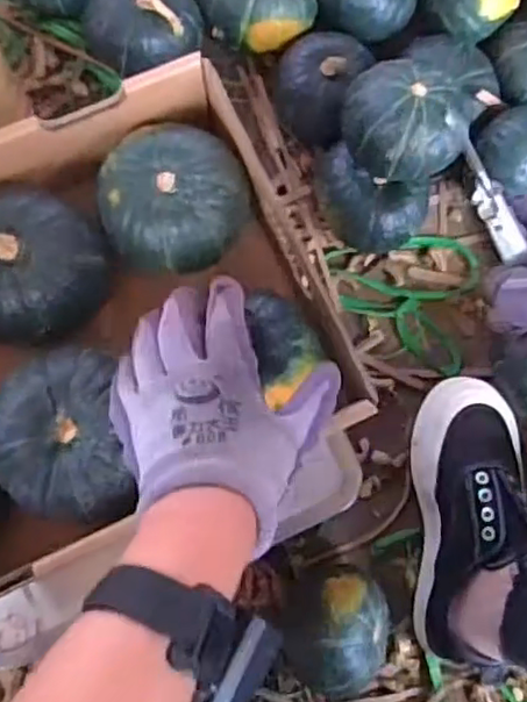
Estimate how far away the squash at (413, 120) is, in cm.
55.3
